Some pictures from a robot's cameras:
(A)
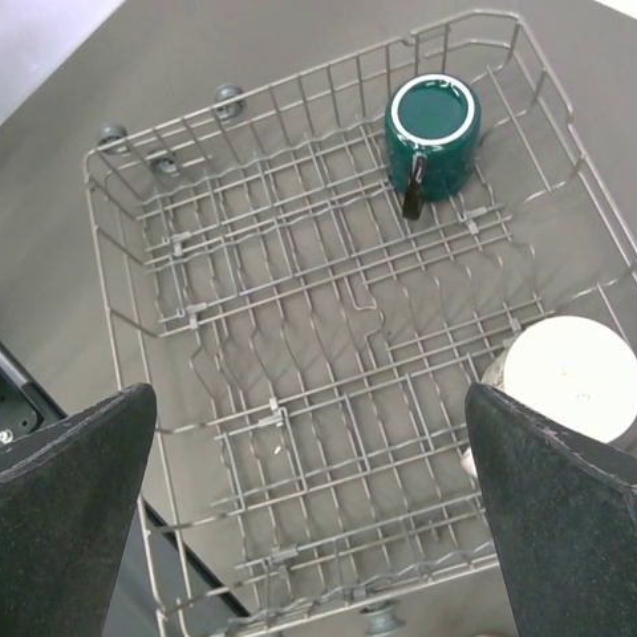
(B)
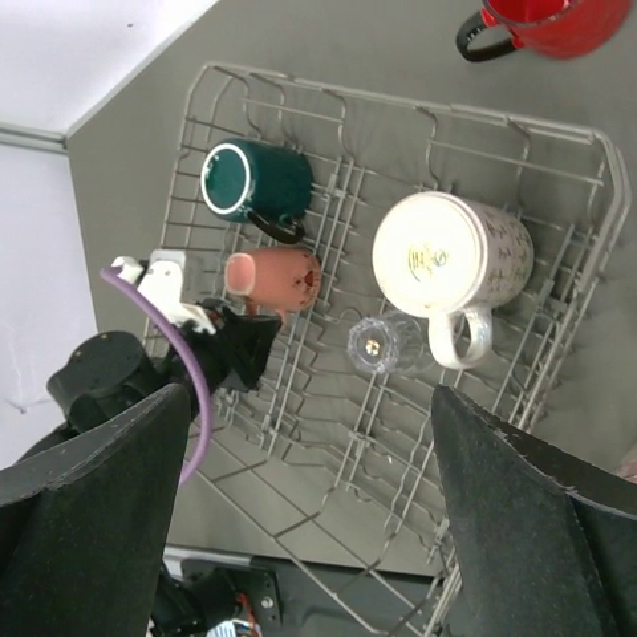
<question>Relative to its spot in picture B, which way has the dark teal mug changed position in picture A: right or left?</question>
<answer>Right</answer>
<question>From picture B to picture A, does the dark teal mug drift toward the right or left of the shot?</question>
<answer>Right</answer>
